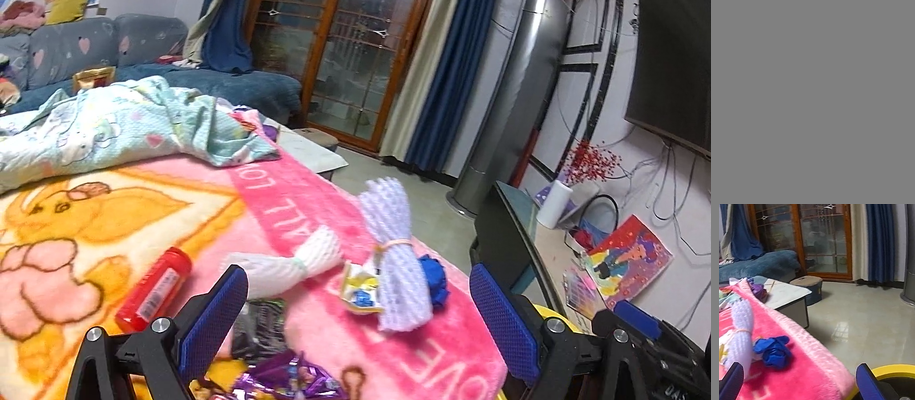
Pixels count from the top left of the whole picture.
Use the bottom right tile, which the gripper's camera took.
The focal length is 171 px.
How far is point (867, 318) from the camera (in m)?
1.458
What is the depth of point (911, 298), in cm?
154.7
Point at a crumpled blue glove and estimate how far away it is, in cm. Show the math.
Pixel: (773, 351)
Opposite edges: (770, 337), (774, 369)
Apparent span = √((774 − 770)² + (369 − 337)²) = 32 px
Actual span ≈ 5.6 cm
Depth = focal length × actual span ÷ apparent span = 171 × 5.6 ÷ 32 = 29.9 cm
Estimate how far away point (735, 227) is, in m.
2.338
